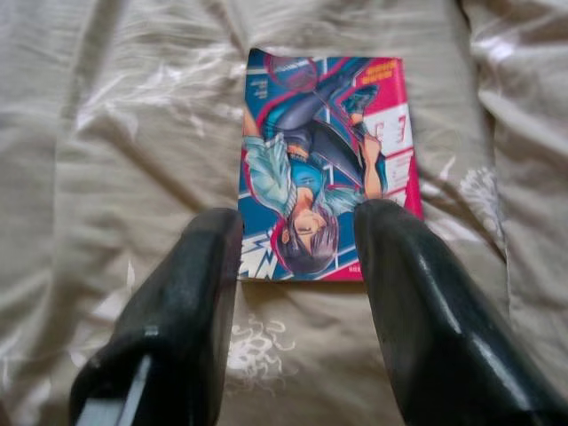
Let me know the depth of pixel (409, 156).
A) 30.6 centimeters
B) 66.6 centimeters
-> A)
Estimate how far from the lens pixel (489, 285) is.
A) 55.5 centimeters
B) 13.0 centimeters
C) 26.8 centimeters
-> C)
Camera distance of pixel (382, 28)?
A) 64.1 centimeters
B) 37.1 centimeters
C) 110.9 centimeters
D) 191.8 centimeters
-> B)
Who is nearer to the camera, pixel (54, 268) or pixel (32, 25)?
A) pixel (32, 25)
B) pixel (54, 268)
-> B)
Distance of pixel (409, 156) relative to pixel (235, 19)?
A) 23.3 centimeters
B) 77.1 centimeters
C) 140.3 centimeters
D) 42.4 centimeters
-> A)
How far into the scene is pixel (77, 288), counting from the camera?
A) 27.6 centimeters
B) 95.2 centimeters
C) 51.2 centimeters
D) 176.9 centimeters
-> A)
